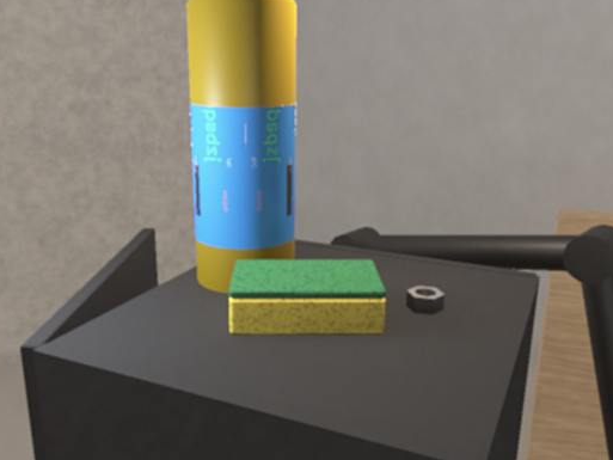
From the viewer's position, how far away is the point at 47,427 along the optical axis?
0.441m

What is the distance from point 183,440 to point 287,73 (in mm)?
287

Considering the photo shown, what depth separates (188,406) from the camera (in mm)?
380

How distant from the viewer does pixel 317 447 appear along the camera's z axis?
0.348 metres

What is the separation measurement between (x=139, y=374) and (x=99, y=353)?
45mm

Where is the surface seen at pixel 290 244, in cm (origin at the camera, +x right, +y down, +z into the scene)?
(-1.4, 1.3, 55.1)

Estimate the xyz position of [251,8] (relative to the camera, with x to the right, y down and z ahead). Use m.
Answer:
(-0.041, -0.165, 0.474)

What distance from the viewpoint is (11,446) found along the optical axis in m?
2.572

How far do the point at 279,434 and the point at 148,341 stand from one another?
13.5 centimetres

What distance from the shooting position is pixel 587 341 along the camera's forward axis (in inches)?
87.41

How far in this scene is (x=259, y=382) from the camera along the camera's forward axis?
1.279 feet

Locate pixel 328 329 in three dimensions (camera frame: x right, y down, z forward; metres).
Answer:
(0.015, 0.072, 0.456)

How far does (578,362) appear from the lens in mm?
2248

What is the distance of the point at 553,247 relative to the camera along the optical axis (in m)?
0.758

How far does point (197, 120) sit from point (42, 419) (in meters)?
0.253

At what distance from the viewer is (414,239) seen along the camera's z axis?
0.877m
